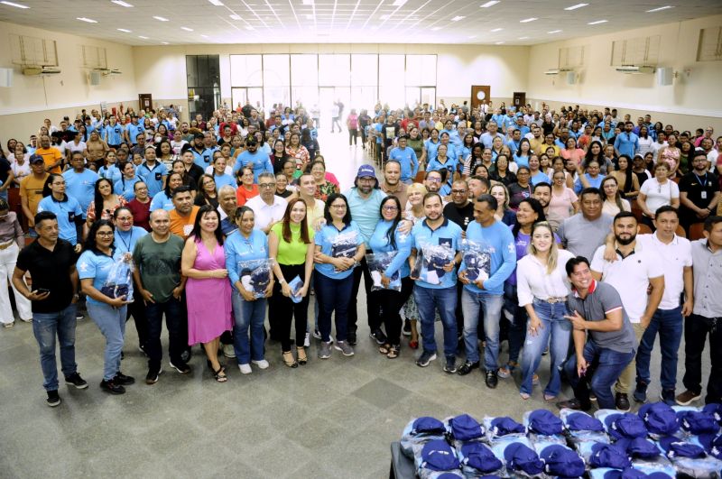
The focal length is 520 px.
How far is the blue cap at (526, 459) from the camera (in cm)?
268.9
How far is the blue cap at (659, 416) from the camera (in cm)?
305.5
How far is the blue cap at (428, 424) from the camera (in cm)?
300.8
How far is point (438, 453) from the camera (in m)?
2.74
